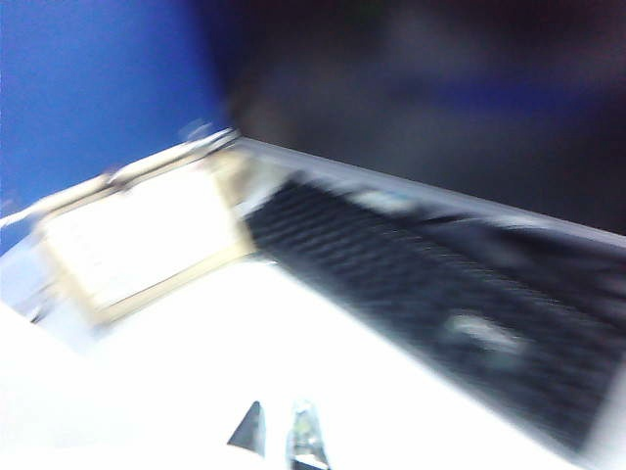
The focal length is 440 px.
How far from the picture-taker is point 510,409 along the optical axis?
356 millimetres

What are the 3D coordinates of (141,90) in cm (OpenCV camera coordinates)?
(-25.7, -20.7, 64.8)

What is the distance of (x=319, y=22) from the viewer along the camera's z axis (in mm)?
346

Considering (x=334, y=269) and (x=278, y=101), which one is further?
(x=334, y=269)

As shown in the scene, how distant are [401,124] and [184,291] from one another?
0.34 meters

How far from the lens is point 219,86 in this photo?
45.2 cm

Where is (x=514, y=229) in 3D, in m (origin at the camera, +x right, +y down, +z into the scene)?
(0.209, -0.004, 0.476)

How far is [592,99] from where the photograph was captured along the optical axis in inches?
10.95

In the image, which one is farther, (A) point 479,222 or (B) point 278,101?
(A) point 479,222

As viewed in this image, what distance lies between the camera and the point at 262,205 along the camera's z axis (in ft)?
1.95

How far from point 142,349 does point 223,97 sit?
28.6cm

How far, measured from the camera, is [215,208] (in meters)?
0.52

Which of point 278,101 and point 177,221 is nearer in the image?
point 278,101

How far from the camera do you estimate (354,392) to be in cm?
42.1

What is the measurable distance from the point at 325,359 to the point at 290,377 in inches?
1.54

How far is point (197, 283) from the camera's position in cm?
54.3

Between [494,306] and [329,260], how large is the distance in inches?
6.95

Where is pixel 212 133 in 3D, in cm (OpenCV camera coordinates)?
(-18.4, -17.3, 77.3)

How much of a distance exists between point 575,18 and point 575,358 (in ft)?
0.84

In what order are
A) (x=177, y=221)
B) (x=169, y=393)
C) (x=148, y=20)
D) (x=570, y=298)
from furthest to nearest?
(x=148, y=20), (x=177, y=221), (x=169, y=393), (x=570, y=298)

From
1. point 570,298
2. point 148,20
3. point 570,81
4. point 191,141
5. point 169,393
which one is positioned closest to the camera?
point 570,81

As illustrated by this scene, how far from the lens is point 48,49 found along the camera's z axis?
21.22 inches

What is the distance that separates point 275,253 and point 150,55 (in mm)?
357
